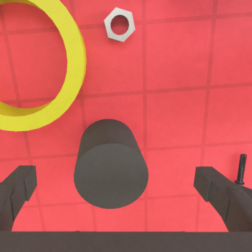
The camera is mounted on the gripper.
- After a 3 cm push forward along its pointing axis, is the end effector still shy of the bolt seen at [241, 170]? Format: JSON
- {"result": true}
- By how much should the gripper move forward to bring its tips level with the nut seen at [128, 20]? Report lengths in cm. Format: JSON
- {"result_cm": 3.8}
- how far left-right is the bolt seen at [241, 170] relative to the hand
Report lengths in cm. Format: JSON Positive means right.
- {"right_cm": 11.4}
